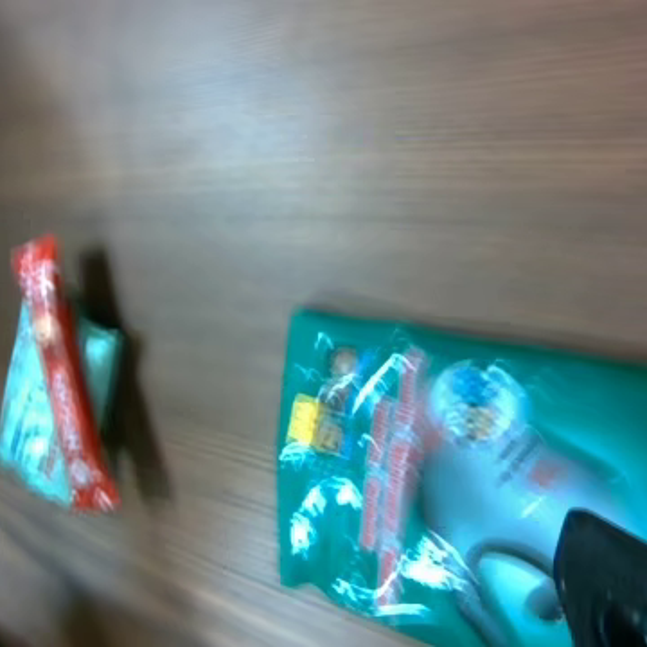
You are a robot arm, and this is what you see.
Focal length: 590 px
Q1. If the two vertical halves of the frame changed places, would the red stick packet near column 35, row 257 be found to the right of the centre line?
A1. yes

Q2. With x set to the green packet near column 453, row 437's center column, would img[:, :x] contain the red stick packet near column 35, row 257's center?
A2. yes

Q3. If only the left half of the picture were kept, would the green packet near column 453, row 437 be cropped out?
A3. yes

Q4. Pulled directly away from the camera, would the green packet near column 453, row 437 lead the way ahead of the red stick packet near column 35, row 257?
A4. no

